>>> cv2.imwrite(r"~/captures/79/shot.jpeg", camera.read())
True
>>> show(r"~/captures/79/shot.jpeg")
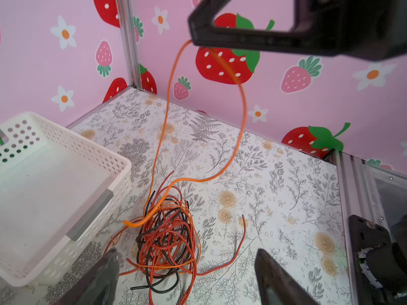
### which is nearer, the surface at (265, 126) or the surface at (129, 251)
surface at (129, 251)

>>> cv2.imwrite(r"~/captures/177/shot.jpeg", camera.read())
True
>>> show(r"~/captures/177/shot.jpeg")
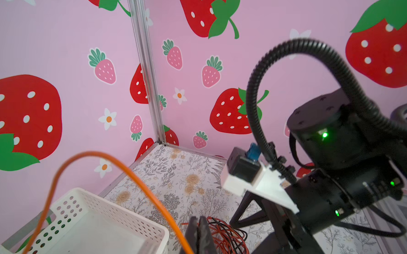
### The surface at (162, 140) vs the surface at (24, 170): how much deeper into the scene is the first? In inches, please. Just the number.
16.6

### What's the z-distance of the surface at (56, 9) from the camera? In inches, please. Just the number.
13.2

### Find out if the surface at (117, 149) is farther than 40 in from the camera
no

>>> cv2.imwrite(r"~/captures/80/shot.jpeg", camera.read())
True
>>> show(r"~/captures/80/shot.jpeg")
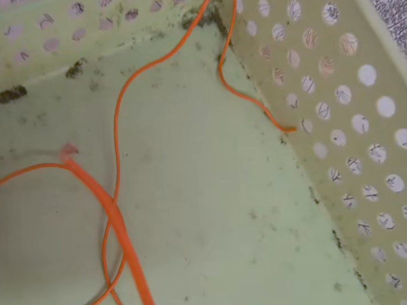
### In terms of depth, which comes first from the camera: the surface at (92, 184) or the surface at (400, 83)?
surface at (400, 83)

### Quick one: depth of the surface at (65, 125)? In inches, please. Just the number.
7.7

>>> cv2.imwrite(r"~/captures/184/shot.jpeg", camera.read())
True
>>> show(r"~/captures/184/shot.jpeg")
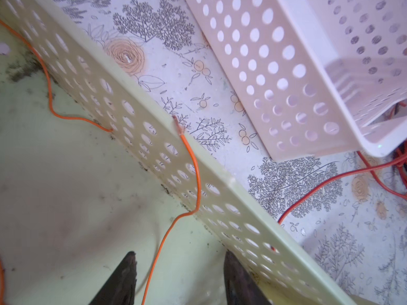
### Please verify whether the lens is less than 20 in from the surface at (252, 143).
yes

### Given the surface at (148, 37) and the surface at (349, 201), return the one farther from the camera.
surface at (349, 201)

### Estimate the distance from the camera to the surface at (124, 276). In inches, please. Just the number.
2.7

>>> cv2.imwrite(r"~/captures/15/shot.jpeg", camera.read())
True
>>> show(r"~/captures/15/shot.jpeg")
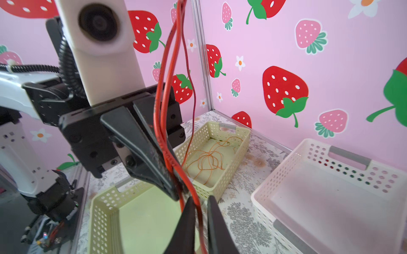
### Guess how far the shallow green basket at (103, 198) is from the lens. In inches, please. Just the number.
16.9

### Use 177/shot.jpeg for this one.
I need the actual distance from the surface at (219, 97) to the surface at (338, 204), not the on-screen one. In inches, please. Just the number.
16.7

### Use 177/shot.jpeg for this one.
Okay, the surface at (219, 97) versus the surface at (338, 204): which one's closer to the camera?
surface at (338, 204)

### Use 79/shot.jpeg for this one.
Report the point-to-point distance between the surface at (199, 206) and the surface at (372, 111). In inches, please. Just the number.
18.5

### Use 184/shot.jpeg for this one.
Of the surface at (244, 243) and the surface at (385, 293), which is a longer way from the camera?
surface at (385, 293)

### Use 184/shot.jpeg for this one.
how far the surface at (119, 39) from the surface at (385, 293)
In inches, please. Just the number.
15.2

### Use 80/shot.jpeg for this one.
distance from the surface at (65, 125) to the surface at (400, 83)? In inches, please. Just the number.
6.1

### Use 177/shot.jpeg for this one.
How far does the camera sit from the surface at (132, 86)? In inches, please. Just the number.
21.7

